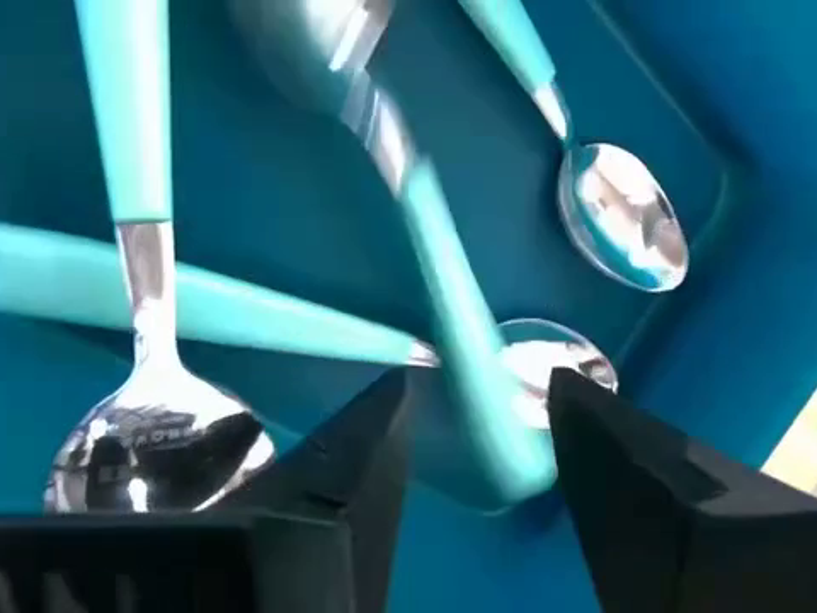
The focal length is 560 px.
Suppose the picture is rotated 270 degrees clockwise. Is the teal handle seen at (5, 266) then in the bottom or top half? Bottom
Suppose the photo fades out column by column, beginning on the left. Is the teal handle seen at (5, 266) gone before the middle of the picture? Yes
